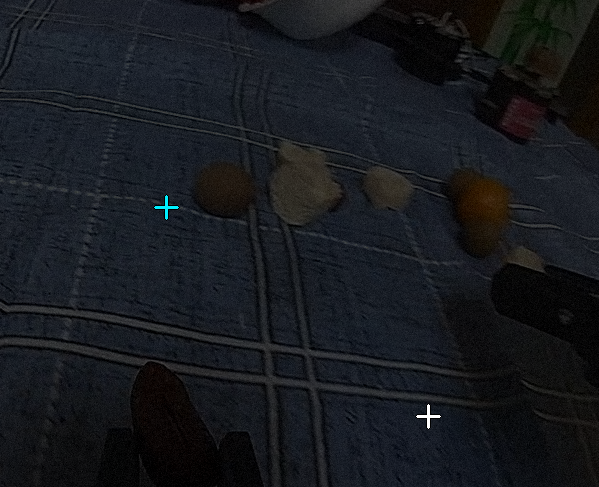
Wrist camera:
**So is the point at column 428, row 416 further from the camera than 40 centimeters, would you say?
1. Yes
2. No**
2.

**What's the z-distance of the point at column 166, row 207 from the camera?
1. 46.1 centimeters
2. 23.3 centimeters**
2.

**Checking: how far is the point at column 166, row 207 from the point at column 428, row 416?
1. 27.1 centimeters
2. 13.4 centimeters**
2.

